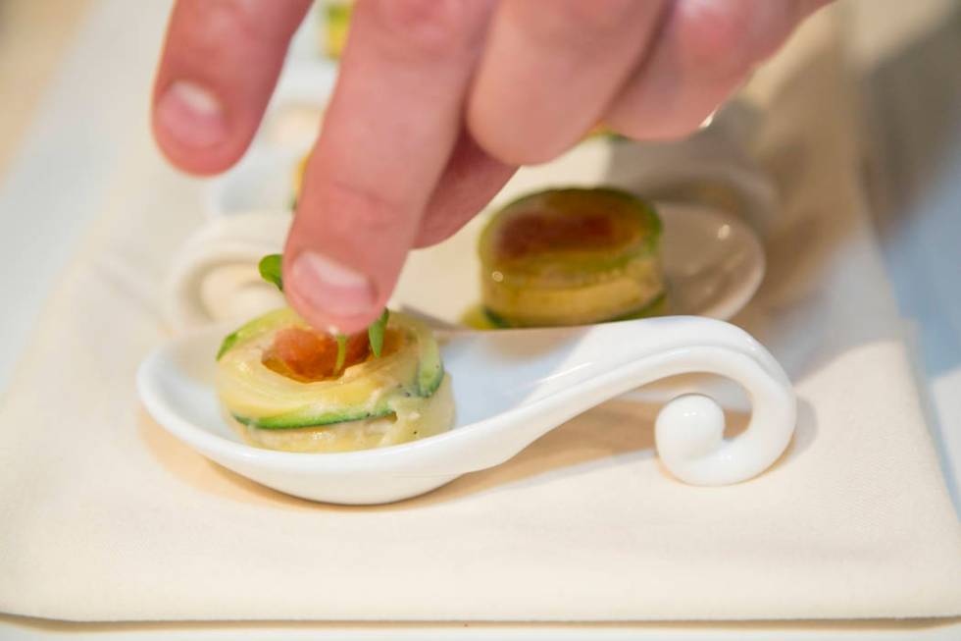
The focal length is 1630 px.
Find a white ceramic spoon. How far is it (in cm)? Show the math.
Position in the image: (505, 404)
Edges: (162, 424), (789, 390)
Apparent size = √((789 − 162)² + (424 − 390)²) = 628 px
Real size ≈ 11.4 cm
Depth = focal length × real size / apparent size = 1630 × 11.4 / 628 = 29.6 cm
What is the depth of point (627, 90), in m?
0.252
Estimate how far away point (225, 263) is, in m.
0.341
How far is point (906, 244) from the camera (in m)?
0.398
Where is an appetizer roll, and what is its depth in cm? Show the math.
Position in the image: (332, 385)
Edges: (217, 379), (450, 389)
Apparent size = √((450 − 217)² + (389 − 379)²) = 233 px
Real size ≈ 4.3 cm
Depth = focal length × real size / apparent size = 1630 × 4.3 / 233 = 30.1 cm
